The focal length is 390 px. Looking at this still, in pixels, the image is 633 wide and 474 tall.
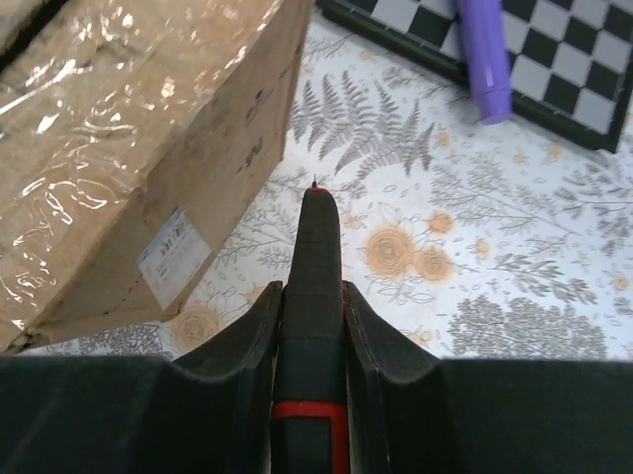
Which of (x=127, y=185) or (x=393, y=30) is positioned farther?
(x=393, y=30)

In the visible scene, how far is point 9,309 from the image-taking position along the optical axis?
9.6cm

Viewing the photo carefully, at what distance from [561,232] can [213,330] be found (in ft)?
1.081

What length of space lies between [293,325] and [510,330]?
11.92 inches

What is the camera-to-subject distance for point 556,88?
36.7 cm

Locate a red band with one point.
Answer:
(339,411)

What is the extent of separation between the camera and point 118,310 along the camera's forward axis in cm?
15.9

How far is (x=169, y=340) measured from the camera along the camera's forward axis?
0.301m

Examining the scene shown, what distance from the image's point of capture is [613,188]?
15.07 inches

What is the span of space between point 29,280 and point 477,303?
1.078ft

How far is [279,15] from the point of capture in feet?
0.417

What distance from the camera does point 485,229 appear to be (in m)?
0.355

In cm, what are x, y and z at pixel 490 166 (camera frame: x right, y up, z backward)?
(16.4, 7.1, -36.6)

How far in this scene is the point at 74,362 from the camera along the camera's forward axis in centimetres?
3.4

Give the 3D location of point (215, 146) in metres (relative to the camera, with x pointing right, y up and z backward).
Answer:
(-0.038, 0.036, -0.147)

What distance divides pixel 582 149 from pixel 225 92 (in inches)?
15.62

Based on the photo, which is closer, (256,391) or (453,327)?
(256,391)

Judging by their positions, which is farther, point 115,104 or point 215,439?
point 115,104
